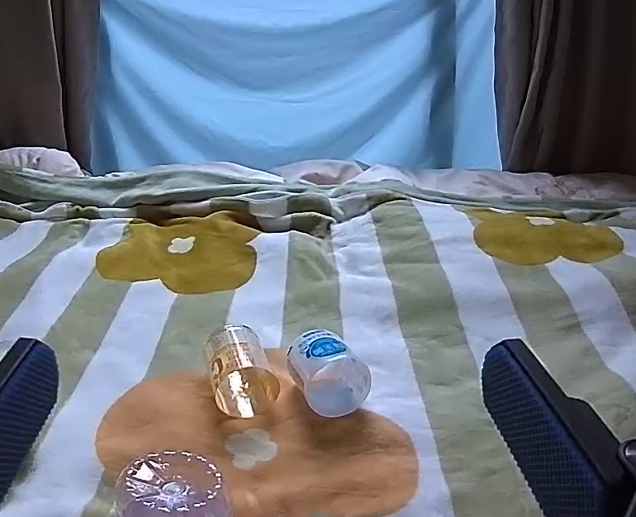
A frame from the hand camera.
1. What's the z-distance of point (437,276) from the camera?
65.4cm.
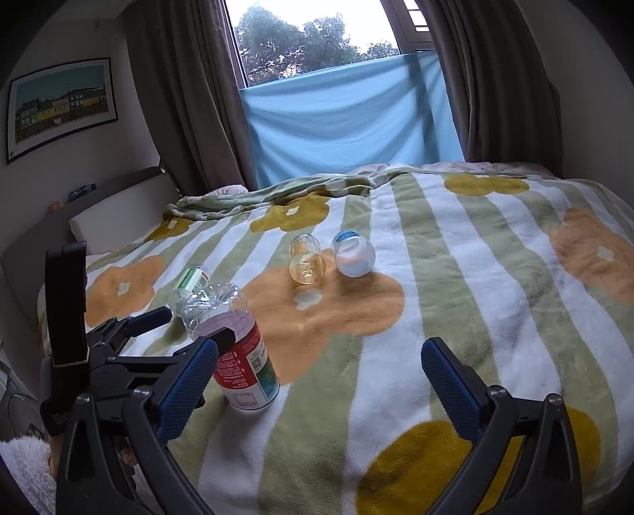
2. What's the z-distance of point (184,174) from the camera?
114.1cm.
